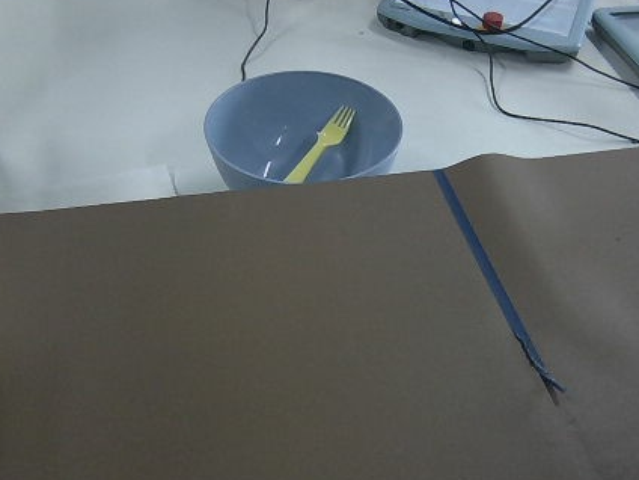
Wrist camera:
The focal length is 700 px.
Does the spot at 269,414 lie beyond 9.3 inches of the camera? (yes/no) yes
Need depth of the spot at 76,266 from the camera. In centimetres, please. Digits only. 53.6
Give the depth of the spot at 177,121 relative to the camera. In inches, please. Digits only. 33.7
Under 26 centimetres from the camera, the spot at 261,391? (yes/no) no
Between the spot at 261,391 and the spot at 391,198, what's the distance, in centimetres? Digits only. 21.9
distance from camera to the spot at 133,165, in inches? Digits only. 31.2
